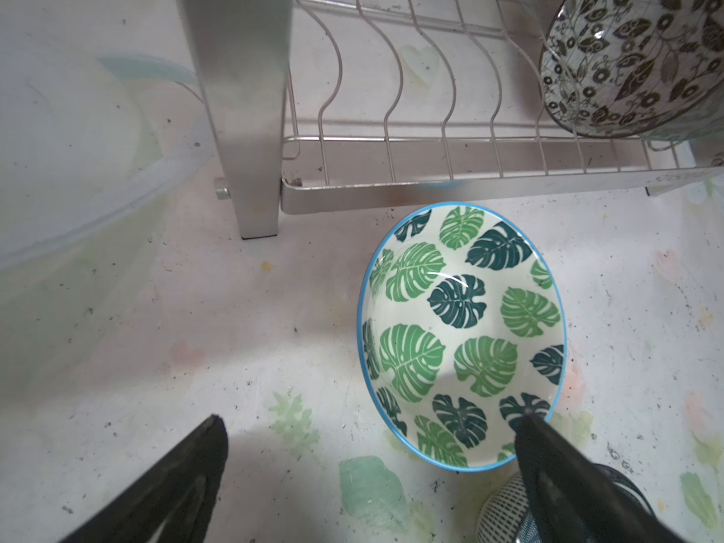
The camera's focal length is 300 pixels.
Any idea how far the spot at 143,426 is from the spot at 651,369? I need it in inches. 14.8 inches.
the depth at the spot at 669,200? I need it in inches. 12.0 inches.
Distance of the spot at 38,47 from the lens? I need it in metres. 0.168 metres.
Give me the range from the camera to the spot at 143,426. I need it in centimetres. 15.5 centimetres.
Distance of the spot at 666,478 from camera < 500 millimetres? Yep.
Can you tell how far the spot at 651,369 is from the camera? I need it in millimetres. 259 millimetres.
